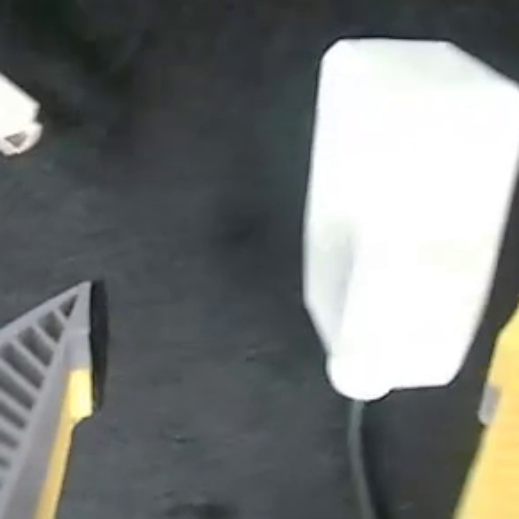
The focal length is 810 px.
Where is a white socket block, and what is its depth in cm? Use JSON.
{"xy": [420, 127], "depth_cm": 11.2}
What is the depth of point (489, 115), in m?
0.112
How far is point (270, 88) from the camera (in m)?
0.140
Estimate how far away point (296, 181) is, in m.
0.146
